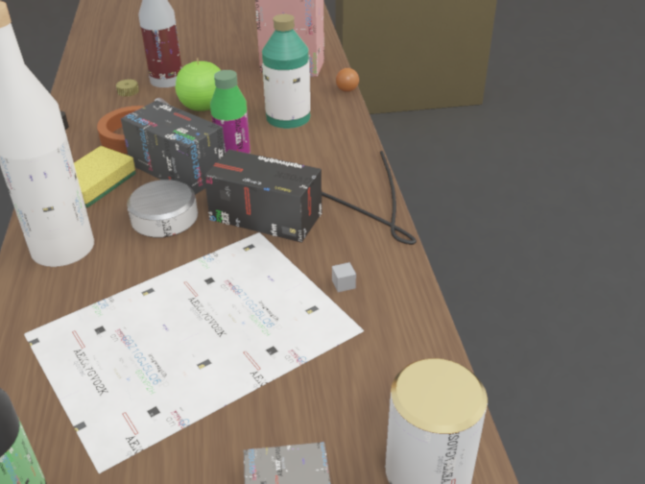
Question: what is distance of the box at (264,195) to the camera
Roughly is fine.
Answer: Roughly 87 cm

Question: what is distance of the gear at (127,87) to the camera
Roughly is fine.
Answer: Roughly 119 cm

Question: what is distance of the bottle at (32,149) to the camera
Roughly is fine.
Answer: Roughly 76 cm

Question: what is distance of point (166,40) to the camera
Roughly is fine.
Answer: Roughly 117 cm

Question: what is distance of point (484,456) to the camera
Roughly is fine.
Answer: Roughly 65 cm

